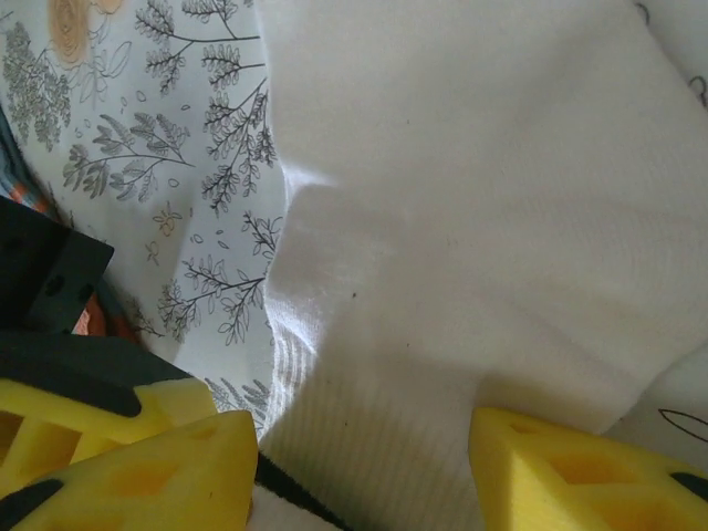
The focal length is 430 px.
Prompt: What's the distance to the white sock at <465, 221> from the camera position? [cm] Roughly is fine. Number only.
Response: 9

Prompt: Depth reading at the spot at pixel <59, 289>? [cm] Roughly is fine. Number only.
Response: 13

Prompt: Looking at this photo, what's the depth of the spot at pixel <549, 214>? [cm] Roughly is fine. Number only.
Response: 8

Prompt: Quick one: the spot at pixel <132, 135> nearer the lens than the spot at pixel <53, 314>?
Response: no

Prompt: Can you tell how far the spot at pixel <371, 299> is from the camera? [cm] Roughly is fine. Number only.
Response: 10

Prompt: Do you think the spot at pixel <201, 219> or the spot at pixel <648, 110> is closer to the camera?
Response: spot at pixel <648, 110>

